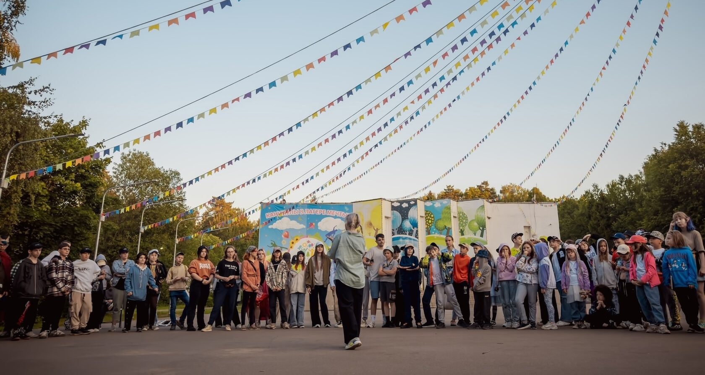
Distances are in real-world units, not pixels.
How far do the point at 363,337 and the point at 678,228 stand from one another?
592 cm

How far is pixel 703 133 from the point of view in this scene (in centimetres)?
3481

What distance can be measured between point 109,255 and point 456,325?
1660 inches

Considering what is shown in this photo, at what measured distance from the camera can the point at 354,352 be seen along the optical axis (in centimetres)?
700

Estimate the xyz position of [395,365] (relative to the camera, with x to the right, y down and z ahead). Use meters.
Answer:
(0.47, 1.96, 5.79)

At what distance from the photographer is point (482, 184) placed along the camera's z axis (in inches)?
2441

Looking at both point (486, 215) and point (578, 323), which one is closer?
point (578, 323)

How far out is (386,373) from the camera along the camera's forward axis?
524 centimetres

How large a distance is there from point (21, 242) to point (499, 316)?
30.7 metres

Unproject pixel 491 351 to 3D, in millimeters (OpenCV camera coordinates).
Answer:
(1799, 2125, 6801)

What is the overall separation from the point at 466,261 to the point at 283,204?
113ft

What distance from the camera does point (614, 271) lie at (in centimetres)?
1059

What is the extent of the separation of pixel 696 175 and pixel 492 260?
94.0 ft

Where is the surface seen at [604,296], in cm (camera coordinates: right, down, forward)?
(491, 213, 1020)

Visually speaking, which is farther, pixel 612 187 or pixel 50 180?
pixel 612 187

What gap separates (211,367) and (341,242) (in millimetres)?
2676

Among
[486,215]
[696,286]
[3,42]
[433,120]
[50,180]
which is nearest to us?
[696,286]

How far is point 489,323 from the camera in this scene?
1119 cm

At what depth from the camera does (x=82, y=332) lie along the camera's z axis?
10844mm

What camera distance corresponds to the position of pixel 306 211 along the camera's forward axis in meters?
45.3

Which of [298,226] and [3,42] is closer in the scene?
[3,42]

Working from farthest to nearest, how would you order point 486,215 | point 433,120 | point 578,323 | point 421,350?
point 486,215 > point 433,120 > point 578,323 > point 421,350

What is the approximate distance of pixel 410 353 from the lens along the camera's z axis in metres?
6.77
